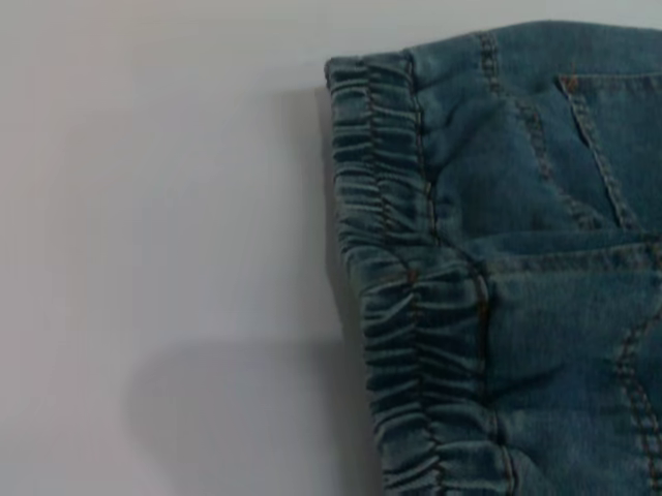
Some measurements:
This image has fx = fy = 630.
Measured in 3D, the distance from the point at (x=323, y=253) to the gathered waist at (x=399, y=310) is 4.5 cm.
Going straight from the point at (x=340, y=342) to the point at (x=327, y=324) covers 0.9 cm.
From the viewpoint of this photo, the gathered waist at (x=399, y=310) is 22.9 cm away.
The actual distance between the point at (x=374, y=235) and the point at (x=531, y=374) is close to 7.8 cm.
